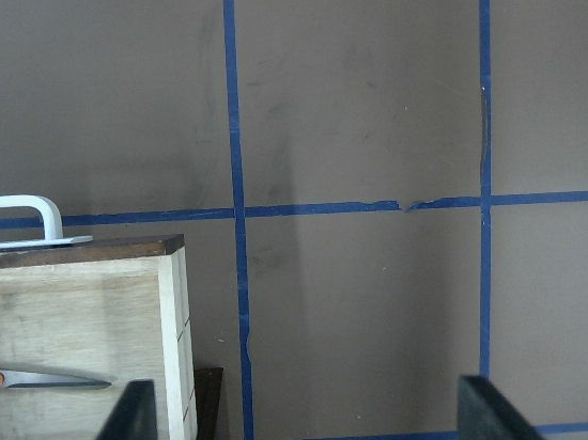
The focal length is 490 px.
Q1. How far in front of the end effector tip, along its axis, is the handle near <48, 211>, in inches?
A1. I'd say 6.6 inches.

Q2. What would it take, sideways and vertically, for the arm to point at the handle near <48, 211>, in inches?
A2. Roughly 6.1 inches left and 1.6 inches up.

